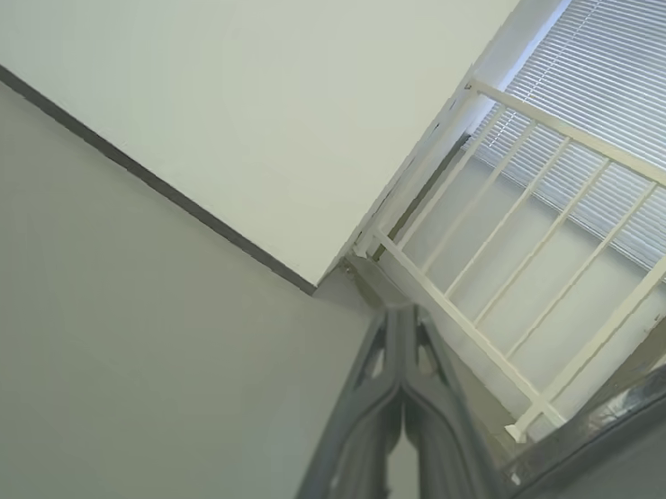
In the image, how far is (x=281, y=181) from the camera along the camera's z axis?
1527 mm

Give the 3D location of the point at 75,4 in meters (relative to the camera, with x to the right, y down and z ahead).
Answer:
(-0.782, -0.750, 1.444)

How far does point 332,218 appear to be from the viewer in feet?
5.008

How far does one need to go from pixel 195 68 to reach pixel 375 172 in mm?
668

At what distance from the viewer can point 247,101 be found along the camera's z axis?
4.873 ft

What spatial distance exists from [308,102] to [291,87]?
0.237 feet

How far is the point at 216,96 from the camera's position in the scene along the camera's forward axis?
150.1cm

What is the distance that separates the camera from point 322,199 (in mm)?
1515

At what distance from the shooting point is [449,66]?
1.325 meters

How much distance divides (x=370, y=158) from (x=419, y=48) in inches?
15.03

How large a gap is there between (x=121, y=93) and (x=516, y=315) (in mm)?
1452

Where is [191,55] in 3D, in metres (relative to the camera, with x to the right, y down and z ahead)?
(-0.450, -0.627, 1.488)

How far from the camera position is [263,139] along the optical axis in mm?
1505

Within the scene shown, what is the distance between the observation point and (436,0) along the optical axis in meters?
1.286

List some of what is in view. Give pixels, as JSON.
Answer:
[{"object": "white railing", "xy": [559, 221]}]
